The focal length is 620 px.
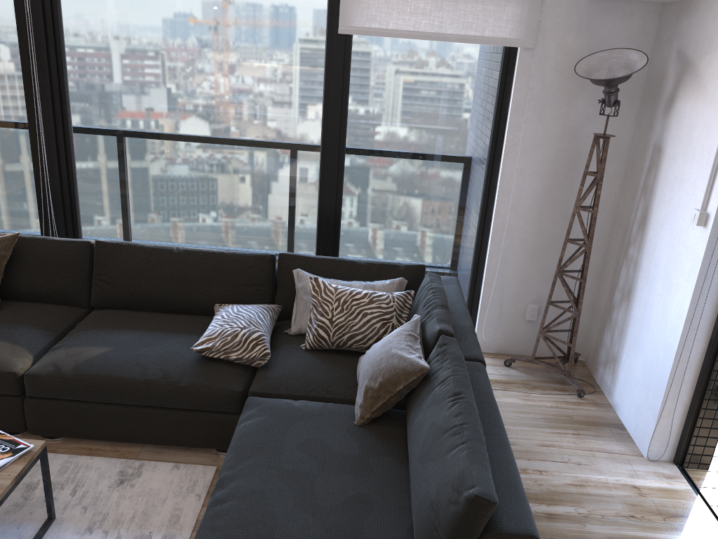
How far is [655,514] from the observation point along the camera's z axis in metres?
2.62

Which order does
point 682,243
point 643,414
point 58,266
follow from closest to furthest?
point 682,243
point 643,414
point 58,266

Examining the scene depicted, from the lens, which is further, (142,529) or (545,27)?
(545,27)

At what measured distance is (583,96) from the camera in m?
3.34

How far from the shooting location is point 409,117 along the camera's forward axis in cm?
349

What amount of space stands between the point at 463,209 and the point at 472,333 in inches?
43.3

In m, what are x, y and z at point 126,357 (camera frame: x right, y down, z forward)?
(-1.04, 0.35, 2.77)

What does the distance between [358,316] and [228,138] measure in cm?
140

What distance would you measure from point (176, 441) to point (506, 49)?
258 cm

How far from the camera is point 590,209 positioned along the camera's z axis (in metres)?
3.55

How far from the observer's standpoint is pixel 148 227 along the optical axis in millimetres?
3767

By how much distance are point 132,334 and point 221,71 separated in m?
1.52

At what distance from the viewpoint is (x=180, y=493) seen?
2.52 metres

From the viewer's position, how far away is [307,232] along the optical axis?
3.75 meters

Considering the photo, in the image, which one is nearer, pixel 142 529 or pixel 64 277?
pixel 142 529

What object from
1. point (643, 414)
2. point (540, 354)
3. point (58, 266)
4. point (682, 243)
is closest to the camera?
point (682, 243)

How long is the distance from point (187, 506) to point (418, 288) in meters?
1.45

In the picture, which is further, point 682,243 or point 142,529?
point 682,243

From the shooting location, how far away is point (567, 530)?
8.16 ft

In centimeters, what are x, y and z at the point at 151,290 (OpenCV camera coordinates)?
(-108, 6, 322)

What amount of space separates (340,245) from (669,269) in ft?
5.89

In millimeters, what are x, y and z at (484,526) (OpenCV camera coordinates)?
(340, 669, 1682)

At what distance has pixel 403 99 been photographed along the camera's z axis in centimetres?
345
